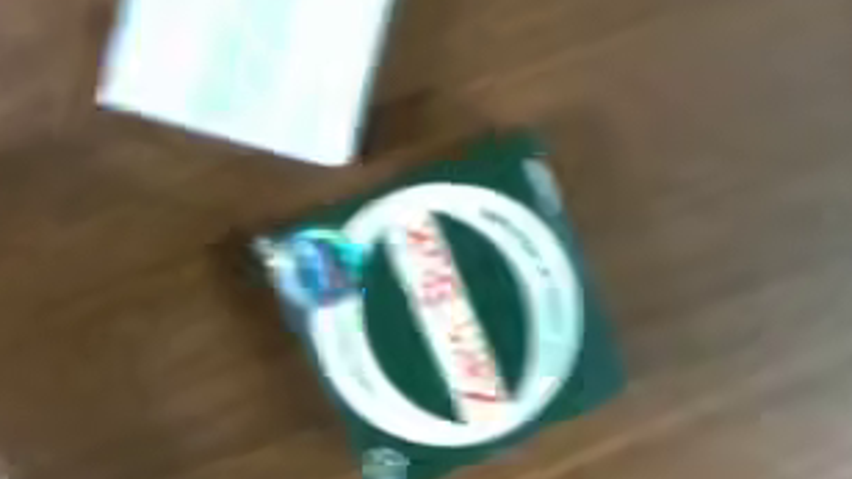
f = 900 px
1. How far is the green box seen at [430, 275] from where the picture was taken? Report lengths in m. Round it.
0.19 metres.
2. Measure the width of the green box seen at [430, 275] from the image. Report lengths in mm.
61 millimetres.
